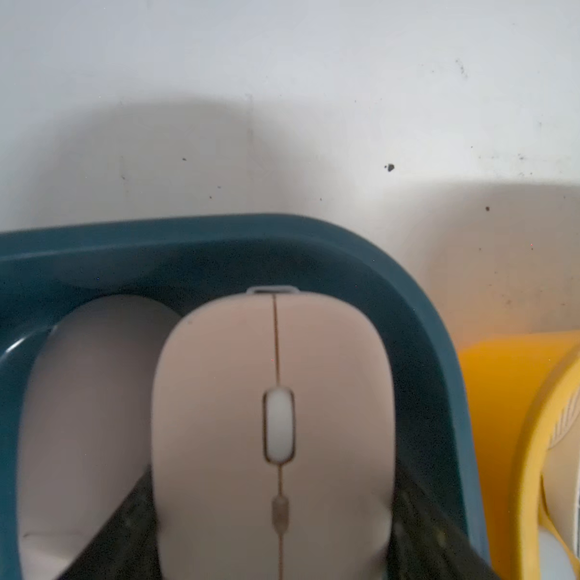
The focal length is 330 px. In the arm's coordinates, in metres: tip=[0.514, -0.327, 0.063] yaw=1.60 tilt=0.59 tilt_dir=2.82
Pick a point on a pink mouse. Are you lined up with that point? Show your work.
Pink mouse: at (273, 427)
Going straight down, the gripper lands at: (275, 467)
Offset right in the image: about -0.006 m
Offset up in the image: about 0.019 m
Image right, in the arm's axes = (cos(yaw), sin(yaw)) = (cos(1.60), sin(1.60)) = (-0.029, 1.000)
Image up, in the arm's axes = (-sin(yaw), cos(yaw)) = (-1.000, -0.029)
Move = offset right * image right + offset up * image up = -0.006 * (-0.029, 1.000) + 0.019 * (-1.000, -0.029) = (-0.019, -0.007) m
Target = tip + move = (0.514, -0.327) + (-0.019, -0.007) = (0.495, -0.334) m
Distance to move = sqrt((-0.019)^2 + (-0.007)^2) = 0.02025 m
Lined up (within 0.02 m)? 0.02025 >= 0.02, so no
